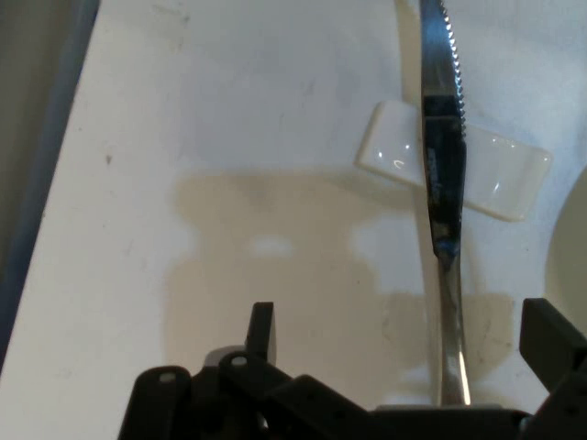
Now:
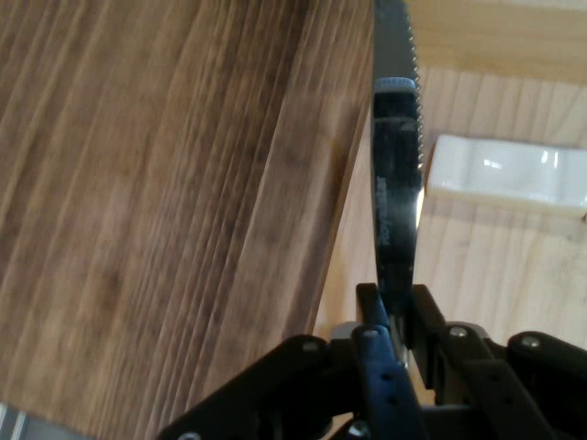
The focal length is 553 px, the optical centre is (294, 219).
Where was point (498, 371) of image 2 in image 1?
on the gripper
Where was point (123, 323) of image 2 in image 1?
out of view
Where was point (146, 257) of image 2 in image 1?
out of view
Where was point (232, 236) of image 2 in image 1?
out of view
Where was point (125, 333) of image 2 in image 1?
out of view
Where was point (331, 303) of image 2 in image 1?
out of view
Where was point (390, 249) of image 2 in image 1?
moved
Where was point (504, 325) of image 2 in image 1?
out of view
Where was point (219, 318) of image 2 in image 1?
out of view
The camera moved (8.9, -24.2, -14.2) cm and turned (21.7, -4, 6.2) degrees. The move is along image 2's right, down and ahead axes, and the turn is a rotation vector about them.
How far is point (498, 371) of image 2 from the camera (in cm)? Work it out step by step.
In image 1: it moves with the camera, so can't triangulate
Depth ≈ 11.1 cm
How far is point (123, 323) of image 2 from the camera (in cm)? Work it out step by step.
In image 1: out of view, so can't triangulate
Depth ≈ 32.8 cm
